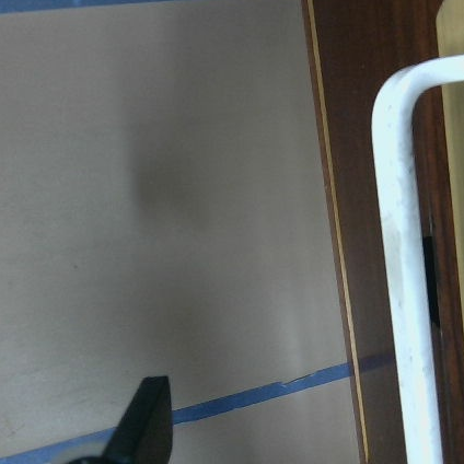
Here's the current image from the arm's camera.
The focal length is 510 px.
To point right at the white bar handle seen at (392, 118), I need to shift 0.8 in to the right and 3.3 in up.
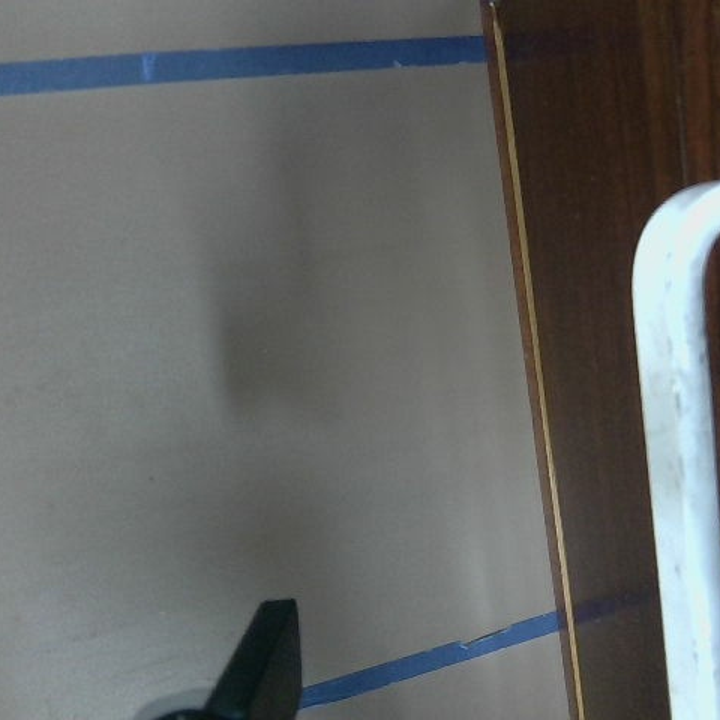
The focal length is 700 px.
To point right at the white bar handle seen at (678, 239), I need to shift 1.1 in to the right and 3.3 in up.
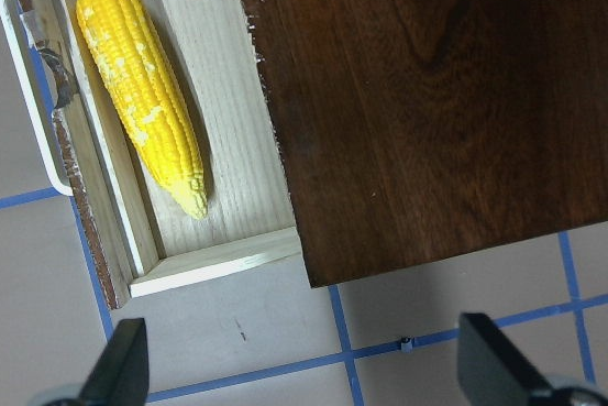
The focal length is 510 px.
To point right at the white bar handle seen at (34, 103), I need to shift 7.1 in to the left and 2.4 in up.
